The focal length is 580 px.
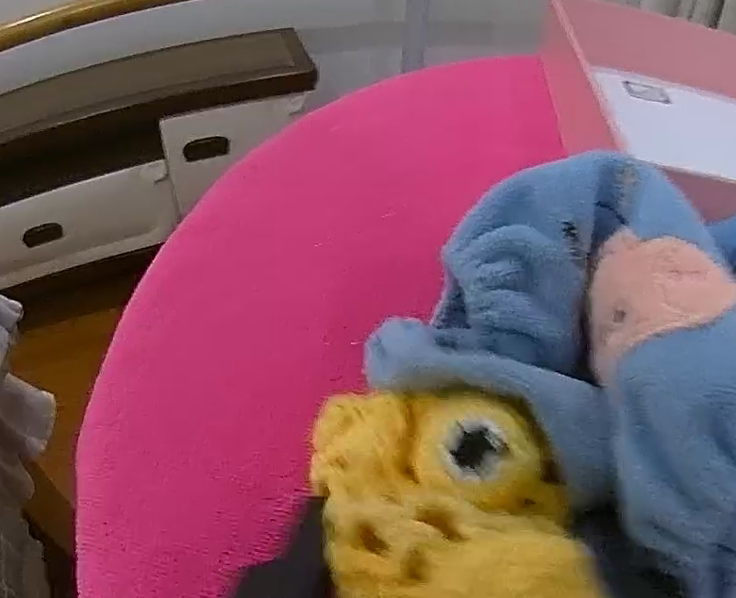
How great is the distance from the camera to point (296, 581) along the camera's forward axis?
8.9 cm

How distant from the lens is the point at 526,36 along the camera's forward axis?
1.41 metres

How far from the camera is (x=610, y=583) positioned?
0.268ft

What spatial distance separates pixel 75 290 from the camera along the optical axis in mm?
1229

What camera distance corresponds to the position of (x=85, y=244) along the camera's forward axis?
1.10 m

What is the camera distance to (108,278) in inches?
49.08

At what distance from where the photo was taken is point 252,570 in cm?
9.2

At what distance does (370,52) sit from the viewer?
4.516 ft

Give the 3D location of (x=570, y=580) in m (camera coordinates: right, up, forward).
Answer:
(0.031, -0.043, 0.081)

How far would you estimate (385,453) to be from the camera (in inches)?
4.22

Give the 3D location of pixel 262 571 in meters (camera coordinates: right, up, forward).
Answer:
(-0.019, -0.045, 0.092)

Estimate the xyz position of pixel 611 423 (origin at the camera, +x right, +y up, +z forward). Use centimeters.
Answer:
(4.5, -2.3, 10.3)
